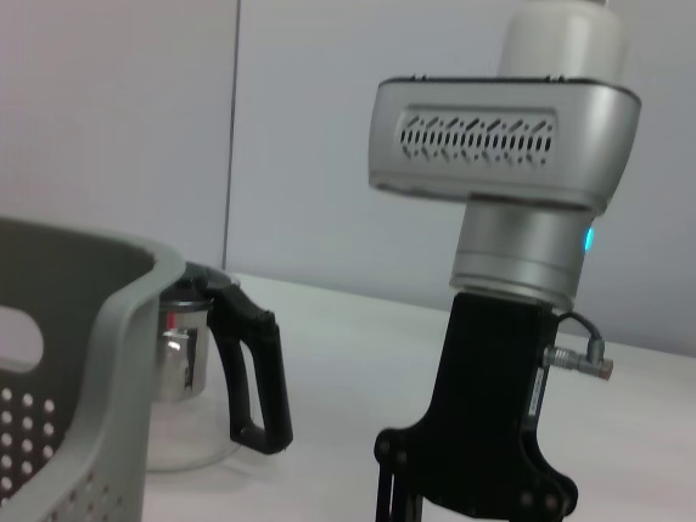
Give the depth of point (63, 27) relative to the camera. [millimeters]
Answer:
Somewhere near 599 mm.
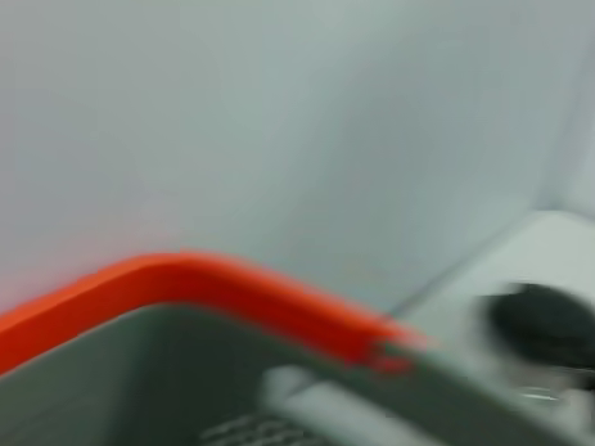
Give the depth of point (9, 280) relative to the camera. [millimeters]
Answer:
Somewhere near 314 mm.
